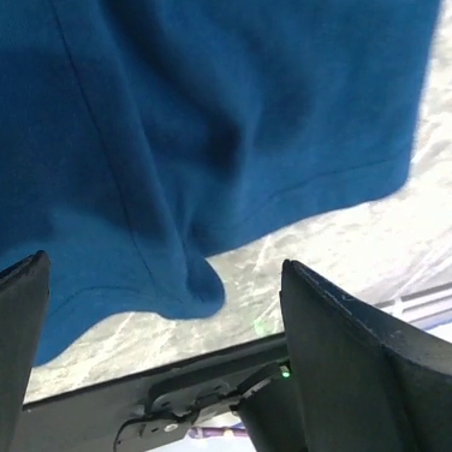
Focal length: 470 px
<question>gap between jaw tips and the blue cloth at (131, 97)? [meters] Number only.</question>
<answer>0.054</answer>
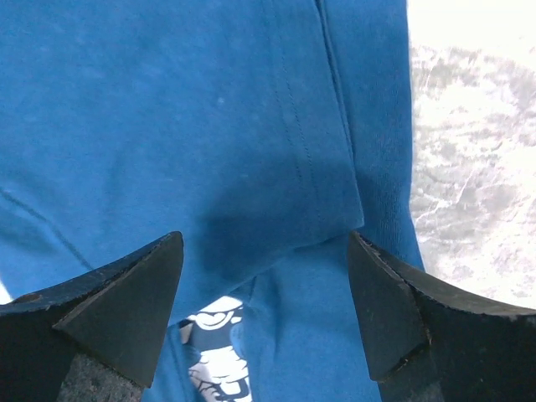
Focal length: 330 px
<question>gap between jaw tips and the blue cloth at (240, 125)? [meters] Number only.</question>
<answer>0.055</answer>
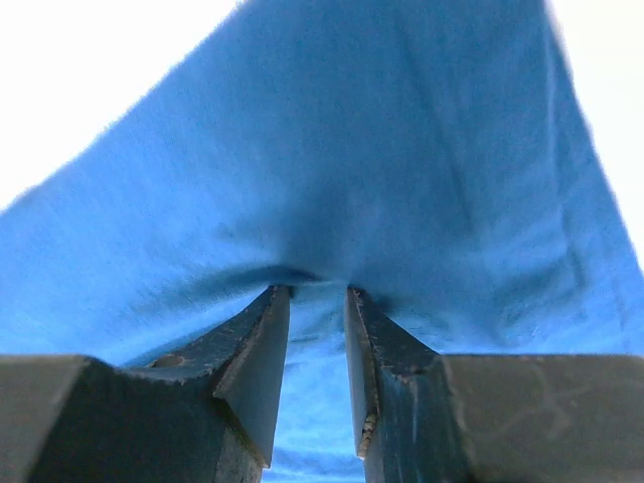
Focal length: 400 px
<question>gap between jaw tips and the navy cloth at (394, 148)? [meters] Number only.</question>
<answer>0.063</answer>
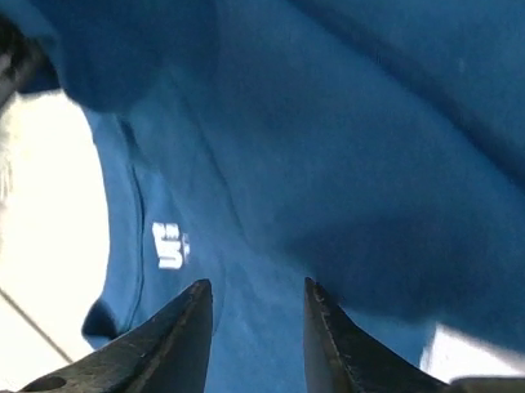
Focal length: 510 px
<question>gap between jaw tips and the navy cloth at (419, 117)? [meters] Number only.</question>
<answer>0.068</answer>
